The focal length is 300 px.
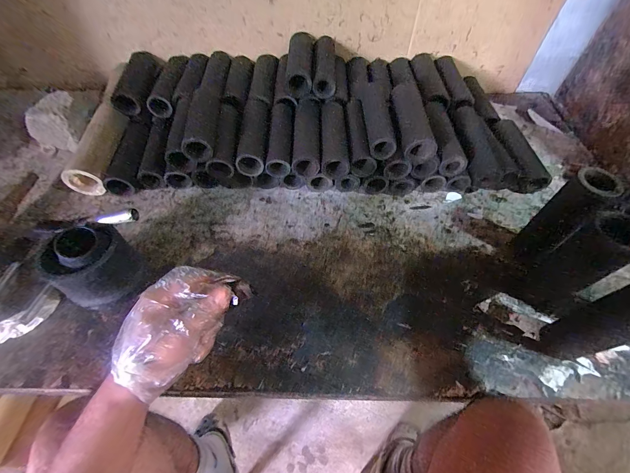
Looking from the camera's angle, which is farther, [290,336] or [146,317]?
[290,336]

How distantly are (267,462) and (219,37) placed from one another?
43.44 inches

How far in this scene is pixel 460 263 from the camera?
1.747 ft

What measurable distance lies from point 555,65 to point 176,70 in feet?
3.12

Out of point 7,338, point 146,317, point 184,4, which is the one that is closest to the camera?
point 146,317

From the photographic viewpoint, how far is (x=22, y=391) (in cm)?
39.7

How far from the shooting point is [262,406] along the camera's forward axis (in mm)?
858

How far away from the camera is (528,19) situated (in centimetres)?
68.6

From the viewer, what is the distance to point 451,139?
59.4 cm

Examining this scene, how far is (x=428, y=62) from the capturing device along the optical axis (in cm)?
72.3

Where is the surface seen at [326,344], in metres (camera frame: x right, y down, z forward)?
(0.017, 0.162, 0.446)

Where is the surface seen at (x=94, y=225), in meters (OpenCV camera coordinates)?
(-0.318, -0.016, 0.426)

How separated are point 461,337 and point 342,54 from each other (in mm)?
688

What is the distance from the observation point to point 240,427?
0.82 m

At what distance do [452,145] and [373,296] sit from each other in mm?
341

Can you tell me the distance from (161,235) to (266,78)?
1.390 feet

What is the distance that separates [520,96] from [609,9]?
21.3 centimetres

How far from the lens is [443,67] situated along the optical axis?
718 mm

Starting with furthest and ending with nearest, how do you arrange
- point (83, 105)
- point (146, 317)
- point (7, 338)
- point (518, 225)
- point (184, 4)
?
point (83, 105) > point (184, 4) > point (518, 225) > point (7, 338) > point (146, 317)

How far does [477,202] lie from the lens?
613 mm

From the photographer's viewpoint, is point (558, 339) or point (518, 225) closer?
point (558, 339)

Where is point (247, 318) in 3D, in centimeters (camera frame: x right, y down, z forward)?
(-10.5, 12.8, 46.5)

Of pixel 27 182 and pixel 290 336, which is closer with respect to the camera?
pixel 290 336
